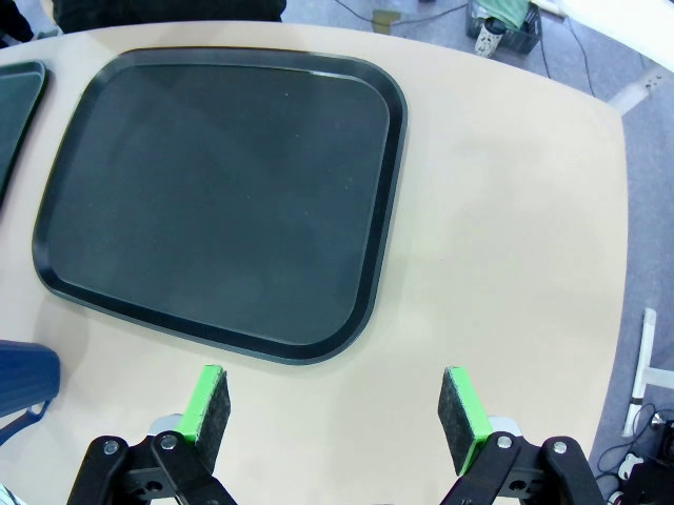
[request] Using depth, how far is the spot at pixel 115,475 from the spot at pixel 246,412?
[1] 23 centimetres
[2] 40 centimetres
[reply] [1]
[request] Find the distance between the spot at pixel 46,55 and the camera.
[1] 35 centimetres
[2] 18 centimetres
[3] 70 centimetres
[reply] [1]
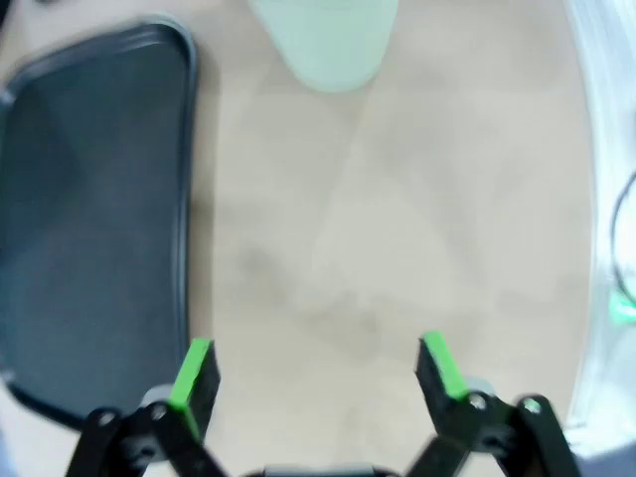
[request] Using depth, how far is the spot at pixel 55,203 from the spot at pixel 579,289?
[1] 42 centimetres
[2] 89 centimetres
[3] 130 centimetres
[4] 61 centimetres
[reply] [1]
[request] Find the distance between the spot at pixel 55,203 and the camera.
[1] 14 centimetres
[2] 8 centimetres
[3] 25 centimetres
[4] 4 centimetres
[reply] [3]
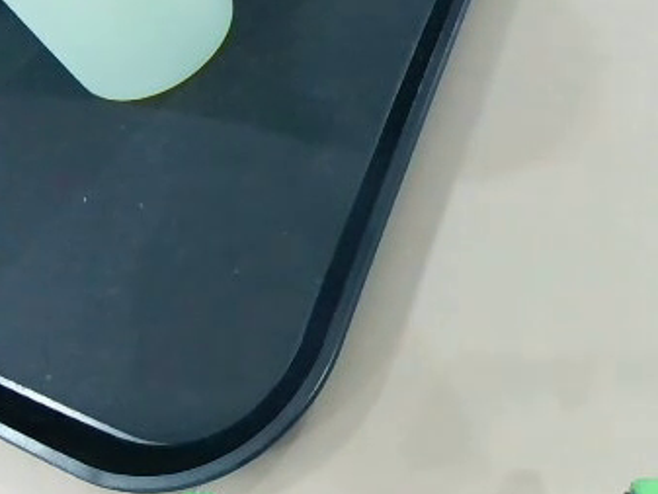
[request] Using depth, how far is the spot at pixel 575,370 from the spot at pixel 403,163?
[1] 2 centimetres
[2] 16 centimetres
[3] 4 centimetres
[4] 8 centimetres
[reply] [4]
[request] Find the distance between the spot at pixel 10,63 and the camera.
[1] 19 centimetres
[2] 14 centimetres
[3] 27 centimetres
[4] 10 centimetres
[reply] [3]
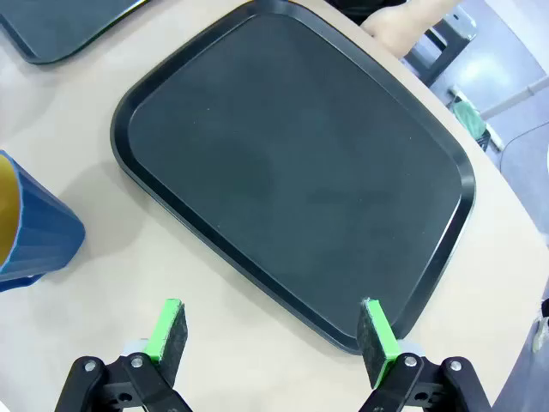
[request] Using depth, how far is the spot at pixel 304,390 from the spot at pixel 33,148?
[1] 60 centimetres
[2] 35 centimetres
[reply] [2]
[request] Find the distance between the spot at pixel 33,148 and the camera.
[1] 34 centimetres
[2] 23 centimetres
[reply] [2]
